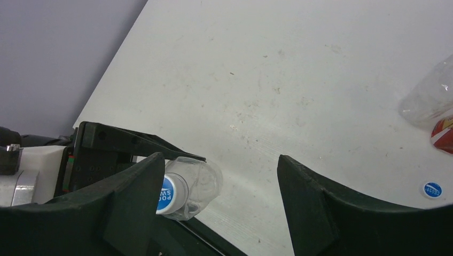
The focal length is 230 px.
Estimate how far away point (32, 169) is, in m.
0.165
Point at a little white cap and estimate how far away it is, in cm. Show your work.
Location: (173, 197)
Edges: (170, 213), (178, 175)
Size in the image = sqrt((178 - 170)**2 + (213 - 175)**2) = 39 px
Physical size ~ 2.9 cm
Distance = focal length * physical size / size in the image = 230 * 2.9 / 39 = 17.1 cm
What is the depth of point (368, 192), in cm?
44.3
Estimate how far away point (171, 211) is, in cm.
17.3
